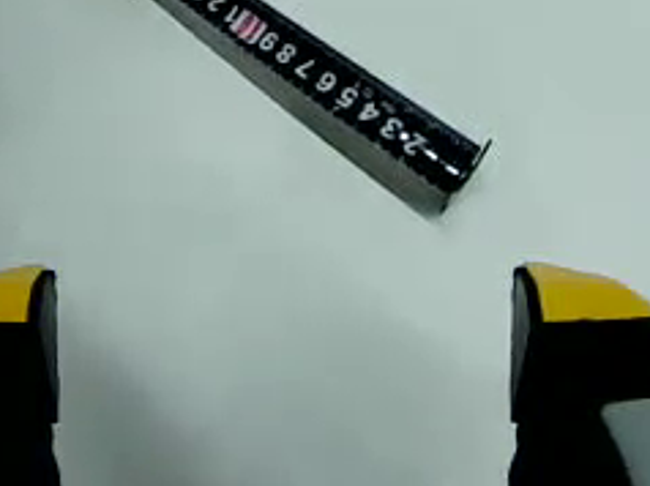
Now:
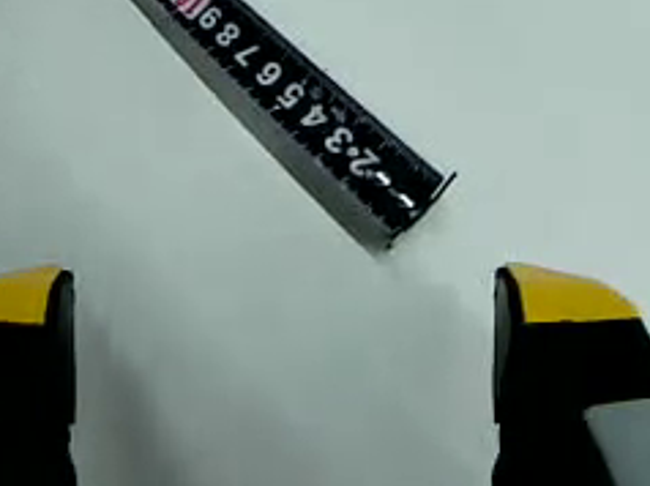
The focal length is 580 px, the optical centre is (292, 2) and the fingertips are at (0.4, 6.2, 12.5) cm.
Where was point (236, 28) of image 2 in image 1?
[293, 47]
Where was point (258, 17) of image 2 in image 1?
[311, 36]
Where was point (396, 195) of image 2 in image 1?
[444, 166]
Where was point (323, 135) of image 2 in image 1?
[378, 125]
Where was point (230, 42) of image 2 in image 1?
[289, 59]
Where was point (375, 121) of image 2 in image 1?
[419, 110]
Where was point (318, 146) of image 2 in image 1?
[375, 134]
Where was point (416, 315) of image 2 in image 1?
[467, 265]
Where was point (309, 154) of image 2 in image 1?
[369, 141]
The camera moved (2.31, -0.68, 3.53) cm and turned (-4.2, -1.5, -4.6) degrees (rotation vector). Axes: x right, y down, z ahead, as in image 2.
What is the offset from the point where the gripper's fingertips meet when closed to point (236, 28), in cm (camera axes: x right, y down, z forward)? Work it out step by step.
In image 1: (293, 47)
Lens distortion: small
Without the rotation = (293, 47) rotated by (4.2, 1.5, 4.6) degrees = (306, 5)
Shift in x = 306 − 236 = 70 px
Pixels from centre = 306 − 292 = 14 px
Depth = (focal length × move right − pixels from centre × move ahead) ÷ shift = (580 × 2.31 − 14 × 3.53) ÷ 70 = (1339.8 − 49.42) ÷ 70 = 1290.38 ÷ 70 = 18.4 cm
Right of the camera = (x − centre x) × depth ÷ focal length = (236 − 292) × 18.4 ÷ 580 = -1.8 cm
Down from the camera = (y − centre y) × depth ÷ focal length = (28 − 2) × 18.4 ÷ 580 = 0.8 cm
From the fingertips = (right, down, depth) − fingertips = (-1.8, 0.8, 18.4) − (0.4, 6.2, 12.5) = (-2.2, -5.4, 5.9) cm
Would closing now pinch that exact spot? no
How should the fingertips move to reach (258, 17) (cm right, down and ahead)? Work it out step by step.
In image 1: (311, 36)
Lens distortion: small
Without the rotation = (311, 36) rotated by (4.2, 1.5, 4.6) degrees = (325, -4)
Shift in x = 325 − 258 = 67 px
Pixels from centre = 325 − 292 = 33 px
Depth = (focal length × move right − pixels from centre × move ahead) ÷ shift = (580 × 2.31 − 33 × 3.53) ÷ 67 = (1339.8 − 116.49) ÷ 67 = 1223.31 ÷ 67 = 18.3 cm
Right of the camera = (x − centre x) × depth ÷ focal length = (258 − 292) × 18.3 ÷ 580 = -1.1 cm
Down from the camera = (y − centre y) × depth ÷ focal length = (17 − 2) × 18.3 ÷ 580 = 0.5 cm
From the fingertips = (right, down, depth) − fingertips = (-1.1, 0.5, 18.3) − (0.4, 6.2, 12.5) = (-1.5, -5.7, 5.8) cm
Would closing now pinch that exact spot? no
